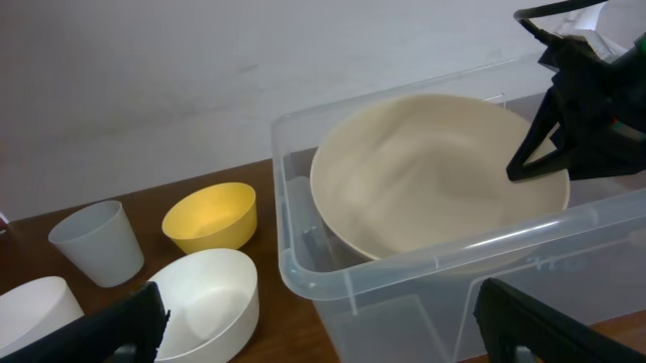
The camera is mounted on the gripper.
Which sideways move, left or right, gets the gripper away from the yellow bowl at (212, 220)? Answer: right
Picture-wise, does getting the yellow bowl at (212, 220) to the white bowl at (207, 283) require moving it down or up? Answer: down
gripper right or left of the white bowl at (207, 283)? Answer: right
